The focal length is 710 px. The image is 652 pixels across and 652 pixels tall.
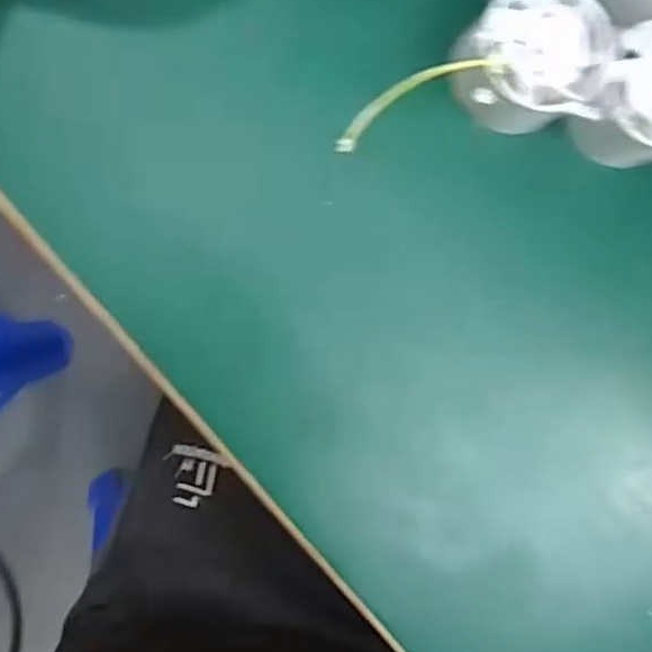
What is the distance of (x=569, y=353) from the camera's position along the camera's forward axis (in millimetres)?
400

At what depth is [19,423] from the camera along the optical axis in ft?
3.268

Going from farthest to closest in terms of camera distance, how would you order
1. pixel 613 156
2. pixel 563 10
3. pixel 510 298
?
pixel 510 298 → pixel 613 156 → pixel 563 10

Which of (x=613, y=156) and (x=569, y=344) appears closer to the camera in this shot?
(x=613, y=156)

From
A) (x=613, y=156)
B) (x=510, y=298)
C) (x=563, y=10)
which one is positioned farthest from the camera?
(x=510, y=298)

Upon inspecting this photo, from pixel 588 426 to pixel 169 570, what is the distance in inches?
10.34

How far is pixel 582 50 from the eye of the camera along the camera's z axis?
27.3cm

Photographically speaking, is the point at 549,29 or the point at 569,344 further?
the point at 569,344

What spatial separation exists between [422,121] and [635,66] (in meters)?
0.105

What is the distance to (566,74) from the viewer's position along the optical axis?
27.4 centimetres

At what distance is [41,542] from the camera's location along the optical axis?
3.317 feet

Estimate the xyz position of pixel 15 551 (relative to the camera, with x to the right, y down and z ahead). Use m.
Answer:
(-0.443, 0.321, 0.993)

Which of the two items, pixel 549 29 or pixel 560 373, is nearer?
pixel 549 29

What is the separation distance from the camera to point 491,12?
0.876 feet

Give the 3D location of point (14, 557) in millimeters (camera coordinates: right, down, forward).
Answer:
(-443, 328, 991)

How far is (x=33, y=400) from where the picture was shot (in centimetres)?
100.3

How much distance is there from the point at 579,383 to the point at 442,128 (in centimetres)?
16.2

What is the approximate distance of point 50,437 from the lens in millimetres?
1019

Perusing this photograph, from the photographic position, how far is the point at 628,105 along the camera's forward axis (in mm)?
276

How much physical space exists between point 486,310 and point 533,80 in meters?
0.150

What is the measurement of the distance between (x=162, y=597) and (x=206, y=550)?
0.038 meters

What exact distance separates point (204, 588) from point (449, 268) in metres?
0.243

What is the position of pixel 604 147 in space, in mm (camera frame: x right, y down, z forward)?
(117, -75, 302)
